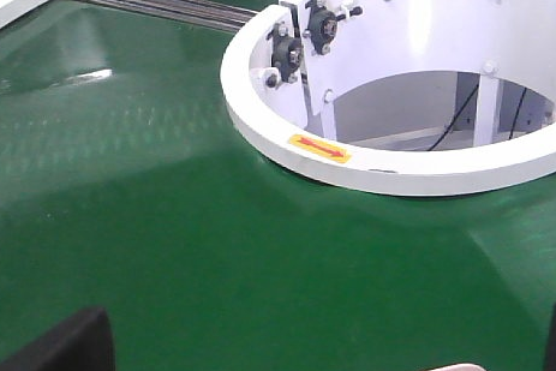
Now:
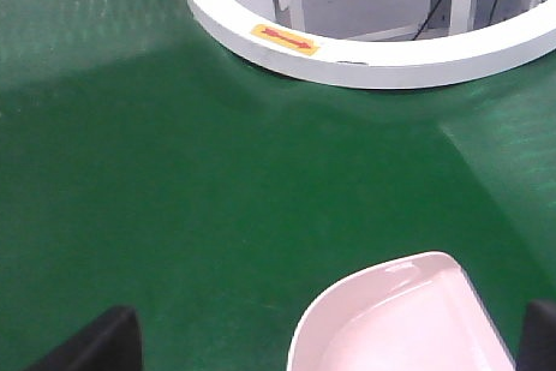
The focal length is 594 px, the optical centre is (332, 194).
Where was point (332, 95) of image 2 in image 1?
[363, 201]
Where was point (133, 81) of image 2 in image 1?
[175, 184]
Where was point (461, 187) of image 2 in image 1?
[492, 296]
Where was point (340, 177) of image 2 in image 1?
[371, 282]
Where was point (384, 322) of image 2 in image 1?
out of view
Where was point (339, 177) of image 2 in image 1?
[370, 282]
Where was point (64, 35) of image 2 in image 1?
[112, 141]
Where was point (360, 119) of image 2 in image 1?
[391, 225]
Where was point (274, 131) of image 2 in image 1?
[307, 235]
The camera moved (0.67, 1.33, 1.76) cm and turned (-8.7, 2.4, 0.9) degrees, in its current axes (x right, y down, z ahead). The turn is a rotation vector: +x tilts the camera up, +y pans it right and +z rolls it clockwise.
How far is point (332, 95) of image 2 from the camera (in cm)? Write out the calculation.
Match in image 1: (363, 201)
Lens distortion: small
Corrected for the turn = (363, 201) rotated by (8.7, -2.4, -0.9) degrees = (338, 110)
Parallax in y = 110 - 95 = 15 px
Pixels from centre = 110 - 194 = -84 px
Depth = (focal length * move down - pixels from centre * move ahead) / parallax = (594 * 1.33 - (-84) * 1.76) / 15 = (790.02 - (-147.84)) / 15 = 937.86 / 15 = 62.5 cm
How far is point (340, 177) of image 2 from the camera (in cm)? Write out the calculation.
Match in image 1: (371, 282)
Lens distortion: small
Corrected for the turn = (371, 282) rotated by (8.7, -2.4, -0.9) degrees = (346, 191)
Parallax in y = 191 - 177 = 14 px
Pixels from centre = 191 - 194 = -3 px
Depth = (focal length * move down - pixels from centre * move ahead) / parallax = (594 * 1.33 - (-3) * 1.76) / 14 = (790.02 - (-5.28)) / 14 = 795.3 / 14 = 56.8 cm
